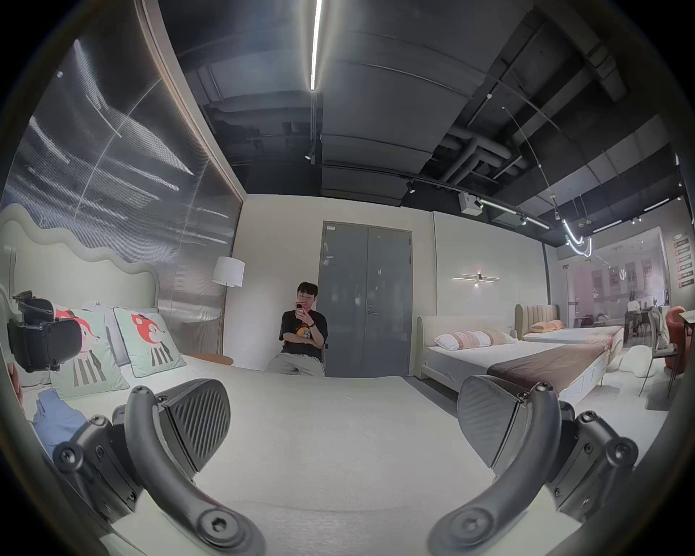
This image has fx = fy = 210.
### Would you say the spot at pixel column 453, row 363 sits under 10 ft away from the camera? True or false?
True.

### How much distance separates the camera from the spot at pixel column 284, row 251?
Roughly 9.6 ft.

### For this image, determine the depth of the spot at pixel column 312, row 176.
Roughly 10.6 ft.

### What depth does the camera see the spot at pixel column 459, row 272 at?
Roughly 10.6 ft.

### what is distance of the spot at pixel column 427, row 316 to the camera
Roughly 9.9 ft.

